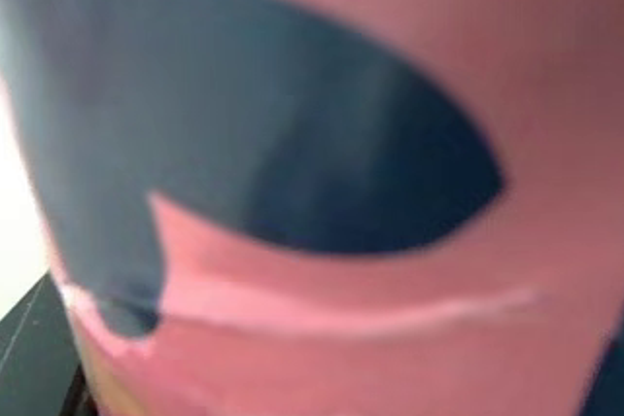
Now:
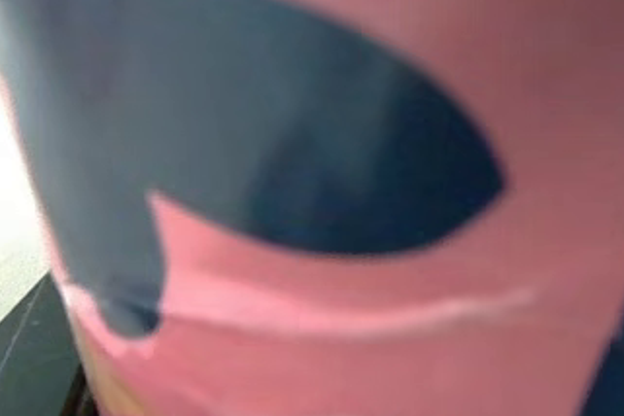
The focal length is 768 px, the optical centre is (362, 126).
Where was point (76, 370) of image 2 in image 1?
on the gripper
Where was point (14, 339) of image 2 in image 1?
on the gripper
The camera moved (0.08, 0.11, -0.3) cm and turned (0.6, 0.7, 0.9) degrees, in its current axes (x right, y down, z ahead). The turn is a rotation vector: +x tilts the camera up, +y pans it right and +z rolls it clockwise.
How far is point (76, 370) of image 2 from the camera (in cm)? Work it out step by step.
In image 1: it moves with the camera, so can't triangulate
Depth ≈ 6.5 cm
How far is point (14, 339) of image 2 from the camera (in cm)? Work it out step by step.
In image 1: it moves with the camera, so can't triangulate
Depth ≈ 6.8 cm
